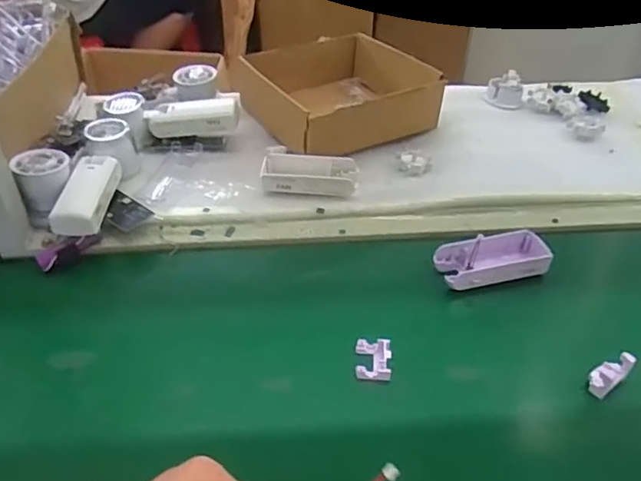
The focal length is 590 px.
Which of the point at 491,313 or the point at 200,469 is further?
the point at 491,313

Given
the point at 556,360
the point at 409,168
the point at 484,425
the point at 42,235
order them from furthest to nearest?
1. the point at 409,168
2. the point at 42,235
3. the point at 556,360
4. the point at 484,425

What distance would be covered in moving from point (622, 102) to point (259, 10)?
1209 mm

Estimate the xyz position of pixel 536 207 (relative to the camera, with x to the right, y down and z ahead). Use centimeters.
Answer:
(24.4, -3.7, 66.6)

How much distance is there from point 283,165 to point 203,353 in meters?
0.249

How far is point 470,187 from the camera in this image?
27.77 inches

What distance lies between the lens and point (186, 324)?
55.4cm

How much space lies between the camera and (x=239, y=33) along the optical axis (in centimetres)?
180.1

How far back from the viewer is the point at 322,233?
2.082 feet

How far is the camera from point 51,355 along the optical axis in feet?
1.704

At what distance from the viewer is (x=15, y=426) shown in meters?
0.476

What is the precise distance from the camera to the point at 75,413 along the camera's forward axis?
19.16 inches

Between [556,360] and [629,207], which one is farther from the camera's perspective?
[629,207]

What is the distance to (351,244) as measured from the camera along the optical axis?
61.2 cm

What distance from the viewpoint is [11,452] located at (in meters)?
0.462

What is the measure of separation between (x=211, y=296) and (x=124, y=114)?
0.921 ft

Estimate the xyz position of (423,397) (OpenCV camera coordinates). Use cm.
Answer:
(8.5, 12.9, 48.5)

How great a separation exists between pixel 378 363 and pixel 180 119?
391 mm

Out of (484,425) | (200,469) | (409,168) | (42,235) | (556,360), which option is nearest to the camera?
(200,469)

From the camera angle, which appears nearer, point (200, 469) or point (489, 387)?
point (200, 469)

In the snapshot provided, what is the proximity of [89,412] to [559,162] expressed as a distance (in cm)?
60.6

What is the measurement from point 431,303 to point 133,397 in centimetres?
28.6

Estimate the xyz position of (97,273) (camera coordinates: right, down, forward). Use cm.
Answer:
(-22.8, 3.4, 59.5)
